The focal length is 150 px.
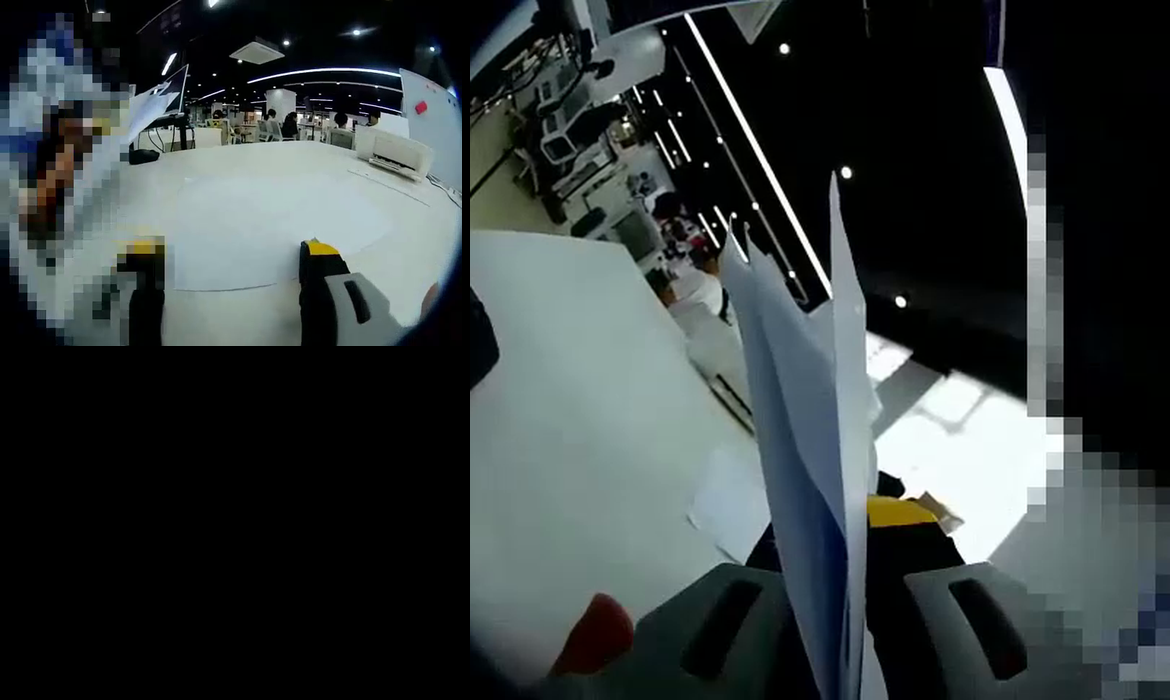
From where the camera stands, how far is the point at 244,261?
0.104 meters

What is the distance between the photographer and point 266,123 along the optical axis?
3.346 m

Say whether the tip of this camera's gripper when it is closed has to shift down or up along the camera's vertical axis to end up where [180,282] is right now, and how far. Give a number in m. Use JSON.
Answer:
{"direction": "down", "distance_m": 0.020}

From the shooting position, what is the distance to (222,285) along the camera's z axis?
8.3 cm

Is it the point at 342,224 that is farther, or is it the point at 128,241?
the point at 342,224

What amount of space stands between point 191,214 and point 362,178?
38.6 centimetres

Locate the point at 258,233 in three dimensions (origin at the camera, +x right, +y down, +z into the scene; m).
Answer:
(0.026, 0.056, 0.136)

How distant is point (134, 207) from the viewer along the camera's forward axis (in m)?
0.169

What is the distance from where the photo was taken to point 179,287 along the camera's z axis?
3.03 inches

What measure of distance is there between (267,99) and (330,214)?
19.356ft

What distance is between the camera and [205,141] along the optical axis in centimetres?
200.4

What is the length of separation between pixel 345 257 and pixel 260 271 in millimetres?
79

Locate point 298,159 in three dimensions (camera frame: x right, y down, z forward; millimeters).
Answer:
(199, -46, 420)

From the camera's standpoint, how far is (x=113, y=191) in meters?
0.207

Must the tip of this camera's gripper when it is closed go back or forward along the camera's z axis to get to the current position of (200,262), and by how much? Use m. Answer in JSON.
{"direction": "back", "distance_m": 0.026}

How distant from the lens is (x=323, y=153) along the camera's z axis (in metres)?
0.531

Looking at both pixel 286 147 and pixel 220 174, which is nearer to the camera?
pixel 220 174

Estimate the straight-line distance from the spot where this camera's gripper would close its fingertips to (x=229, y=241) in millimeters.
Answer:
13

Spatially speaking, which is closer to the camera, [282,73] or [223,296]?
[223,296]

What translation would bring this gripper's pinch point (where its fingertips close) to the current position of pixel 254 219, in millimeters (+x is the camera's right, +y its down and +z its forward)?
(13, -7, 30)

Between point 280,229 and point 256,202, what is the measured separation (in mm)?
57

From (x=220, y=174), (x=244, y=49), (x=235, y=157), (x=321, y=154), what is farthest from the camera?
(x=244, y=49)

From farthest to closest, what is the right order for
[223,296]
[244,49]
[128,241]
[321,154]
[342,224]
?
1. [244,49]
2. [321,154]
3. [342,224]
4. [128,241]
5. [223,296]

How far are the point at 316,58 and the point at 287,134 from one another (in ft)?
7.675

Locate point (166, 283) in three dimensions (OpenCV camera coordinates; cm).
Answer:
(-4.5, 7.6, 7.8)

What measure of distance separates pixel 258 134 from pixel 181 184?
394.6 cm

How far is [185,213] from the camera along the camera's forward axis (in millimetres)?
165
